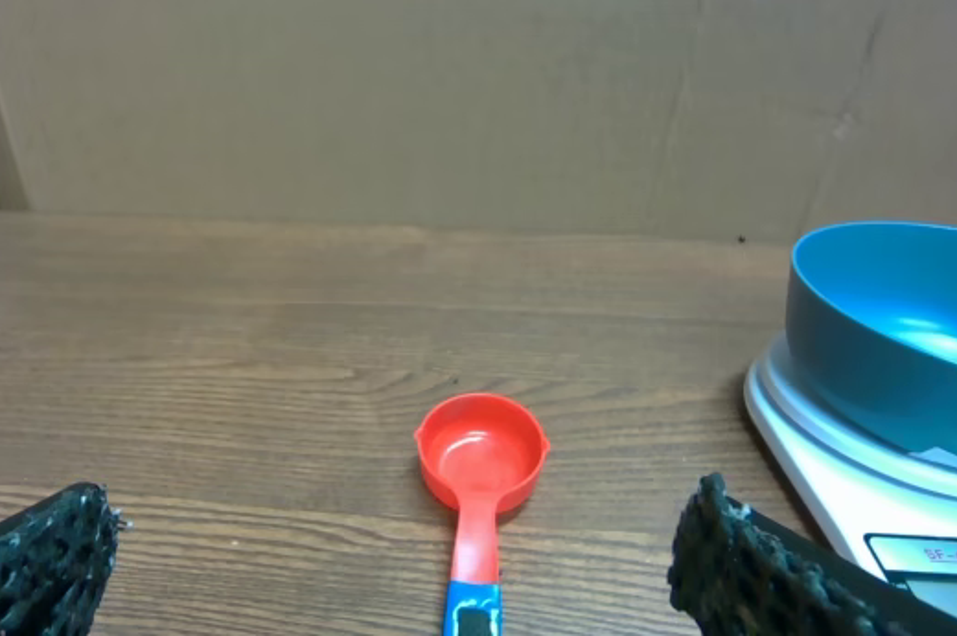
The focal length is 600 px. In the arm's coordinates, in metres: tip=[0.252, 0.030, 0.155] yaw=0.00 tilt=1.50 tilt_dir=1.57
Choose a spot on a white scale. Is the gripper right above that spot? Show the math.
White scale: at (900, 506)
Where the gripper would land: below the picture
Error right in the picture: about 0.232 m
Error up in the picture: about 0.125 m
Picture right, in the arm's axes = (cos(yaw), sin(yaw)) = (cos(0.00), sin(0.00)) = (1.000, 0.000)
Picture up, in the arm's axes = (-sin(yaw), cos(yaw)) = (0.000, 1.000)
Move = error right * picture right + error up * picture up = 0.232 * (1.000, 0.000) + 0.125 * (0.000, 1.000) = (0.232, 0.125) m
Target = tip + move = (0.252, 0.030) + (0.232, 0.125) = (0.484, 0.155) m
Length of the move = sqrt(0.232^2 + 0.125^2) = 0.264 m
Lined up (within 0.02 m)? 0.264 >= 0.02, so no
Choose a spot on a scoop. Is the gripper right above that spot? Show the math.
Scoop: at (483, 442)
Where the gripper would land: below the picture
Error right in the picture: about 0.045 m
Error up in the picture: about 0.181 m
Picture right, in the arm's axes = (cos(yaw), sin(yaw)) = (cos(0.00), sin(0.00)) = (1.000, 0.000)
Picture up, in the arm's axes = (-sin(yaw), cos(yaw)) = (0.000, 1.000)
Move = error right * picture right + error up * picture up = 0.045 * (1.000, 0.000) + 0.181 * (0.000, 1.000) = (0.045, 0.181) m
Target = tip + move = (0.252, 0.030) + (0.045, 0.181) = (0.297, 0.211) m
Length of the move = sqrt(0.045^2 + 0.181^2) = 0.187 m
Lined up (within 0.02 m)? 0.187 >= 0.02, so no
